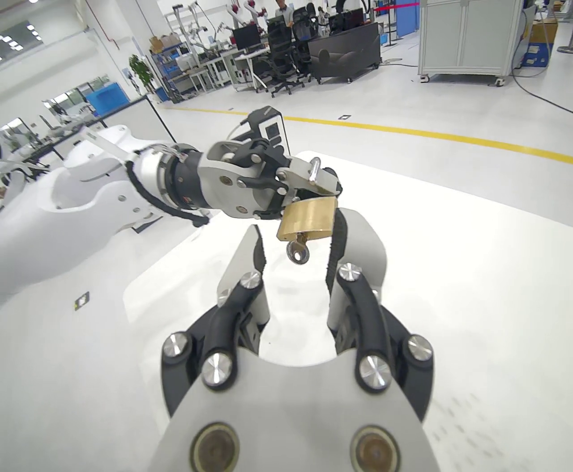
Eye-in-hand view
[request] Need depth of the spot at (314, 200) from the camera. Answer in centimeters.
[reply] 17.4 centimeters
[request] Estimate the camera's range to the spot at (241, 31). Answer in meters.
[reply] 4.002 meters
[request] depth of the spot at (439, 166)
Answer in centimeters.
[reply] 147.1 centimeters
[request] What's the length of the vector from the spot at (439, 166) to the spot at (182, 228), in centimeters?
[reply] 202.2 centimeters
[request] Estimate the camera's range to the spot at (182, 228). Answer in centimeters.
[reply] 178.4 centimeters
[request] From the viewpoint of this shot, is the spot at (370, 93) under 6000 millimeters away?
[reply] Yes
